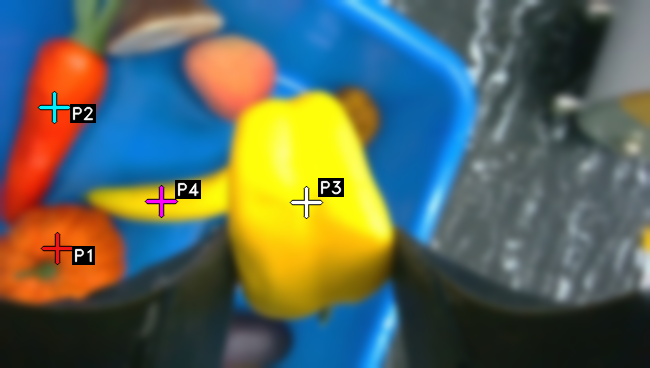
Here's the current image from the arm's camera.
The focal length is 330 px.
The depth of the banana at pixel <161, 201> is 25 centimetres.
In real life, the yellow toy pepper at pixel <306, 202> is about 8 centimetres long.
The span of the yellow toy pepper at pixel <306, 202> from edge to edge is 5 centimetres.
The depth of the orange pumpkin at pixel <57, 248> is 22 centimetres.
